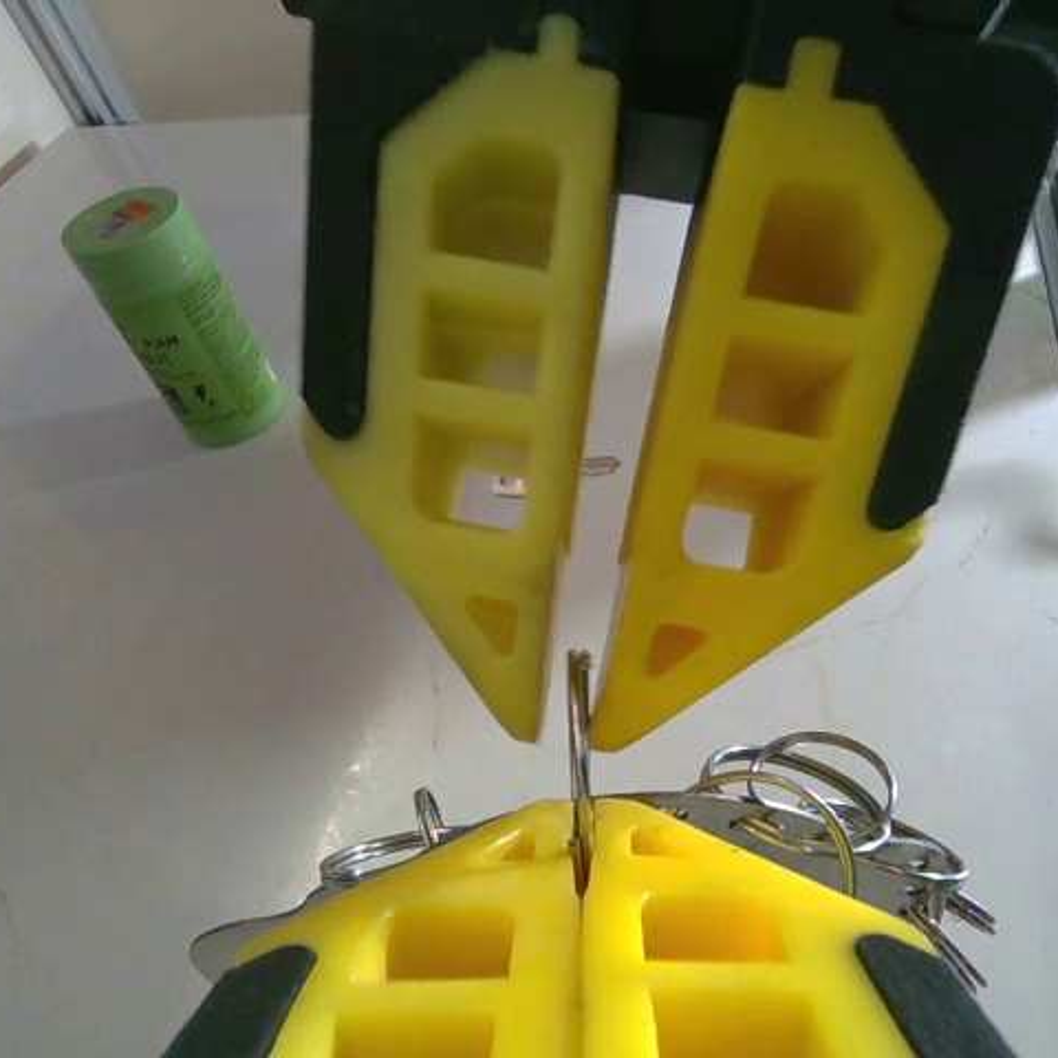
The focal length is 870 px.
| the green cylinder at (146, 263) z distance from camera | 0.339 meters |
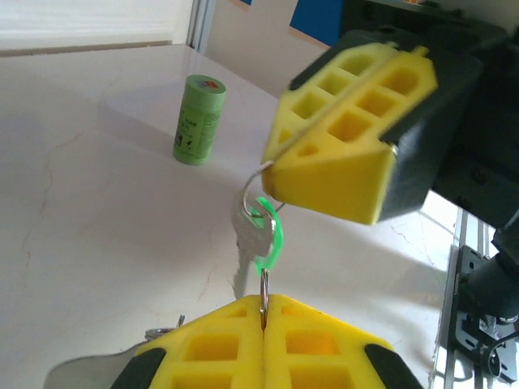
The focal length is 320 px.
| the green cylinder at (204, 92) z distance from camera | 0.367 meters |
